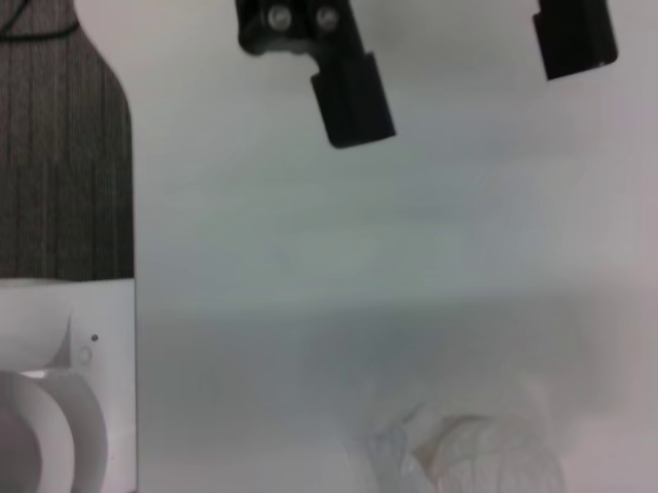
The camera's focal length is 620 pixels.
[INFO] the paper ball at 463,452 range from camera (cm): 22
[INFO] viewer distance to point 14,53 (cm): 70
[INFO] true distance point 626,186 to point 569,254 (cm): 4
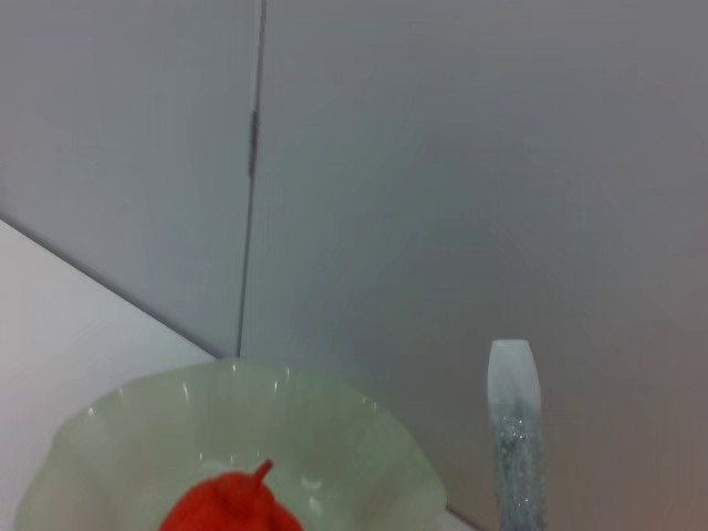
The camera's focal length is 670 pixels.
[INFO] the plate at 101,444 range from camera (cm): 39
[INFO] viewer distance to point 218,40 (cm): 48
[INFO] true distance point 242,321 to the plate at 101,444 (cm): 17
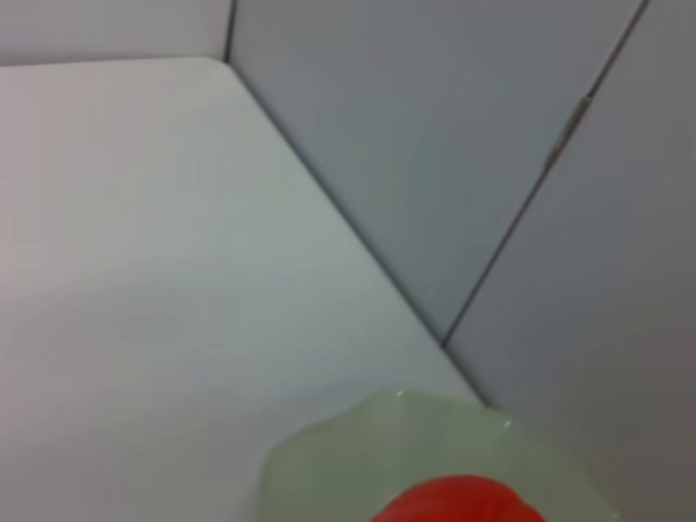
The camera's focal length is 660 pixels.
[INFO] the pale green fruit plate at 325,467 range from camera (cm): 39
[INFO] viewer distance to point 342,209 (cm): 58
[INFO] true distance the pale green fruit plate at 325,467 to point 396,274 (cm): 19
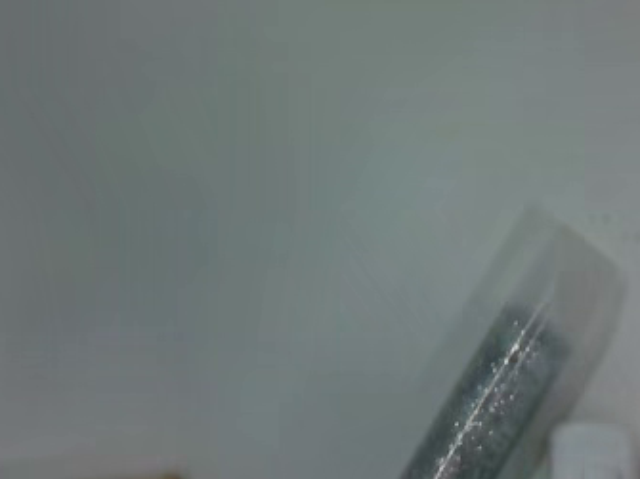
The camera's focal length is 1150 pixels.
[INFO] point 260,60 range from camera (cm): 23
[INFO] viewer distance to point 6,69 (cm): 23
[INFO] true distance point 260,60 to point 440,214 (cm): 5
